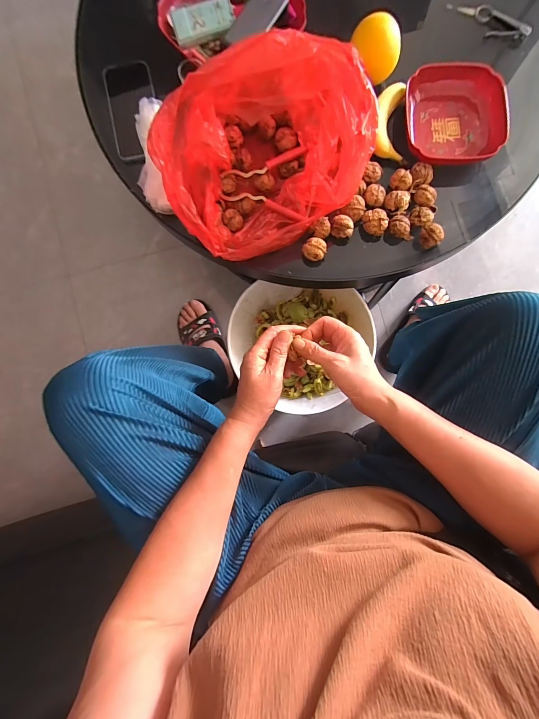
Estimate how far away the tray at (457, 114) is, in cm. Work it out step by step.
Opposite edges: (405, 114), (509, 114)
True span ≈ 16.7 cm
Span in the image = 509 − 405 = 104 px
Focal length ≈ 310 px
Depth = focal length × true span / span in the image = 310 × 16.7 / 104 = 49.8 cm
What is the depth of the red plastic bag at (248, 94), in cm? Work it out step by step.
Opposite edges: (165, 193), (373, 90)
True span ≈ 32.2 cm
Span in the image = √((373 − 165)² + (193 − 90)²) = 232 px
Depth = focal length × true span / span in the image = 310 × 32.2 / 232 = 43.0 cm
